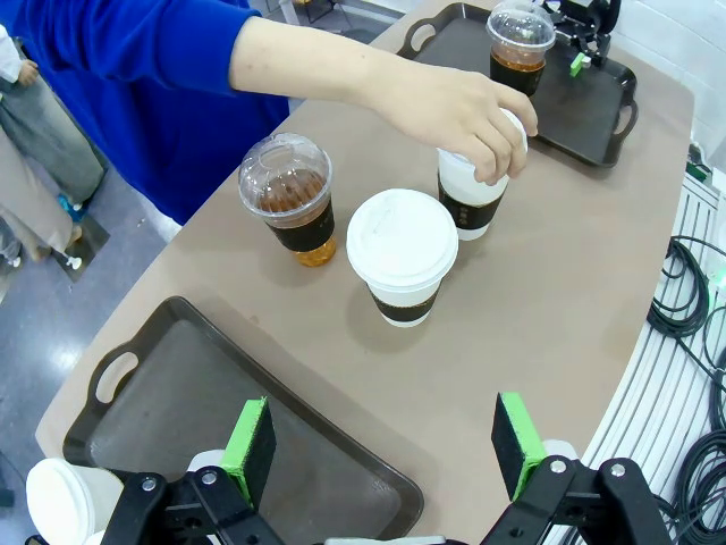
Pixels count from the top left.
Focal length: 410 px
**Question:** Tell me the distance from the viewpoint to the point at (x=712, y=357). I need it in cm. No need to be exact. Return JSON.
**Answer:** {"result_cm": 52}

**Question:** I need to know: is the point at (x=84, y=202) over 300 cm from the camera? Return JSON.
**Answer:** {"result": false}

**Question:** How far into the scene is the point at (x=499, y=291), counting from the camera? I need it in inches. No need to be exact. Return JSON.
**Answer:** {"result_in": 18}

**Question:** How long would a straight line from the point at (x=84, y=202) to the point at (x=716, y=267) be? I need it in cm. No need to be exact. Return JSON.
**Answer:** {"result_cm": 242}

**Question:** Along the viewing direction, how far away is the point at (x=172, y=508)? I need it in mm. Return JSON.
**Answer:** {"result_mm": 84}

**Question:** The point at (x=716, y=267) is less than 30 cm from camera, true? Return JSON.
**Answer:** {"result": false}

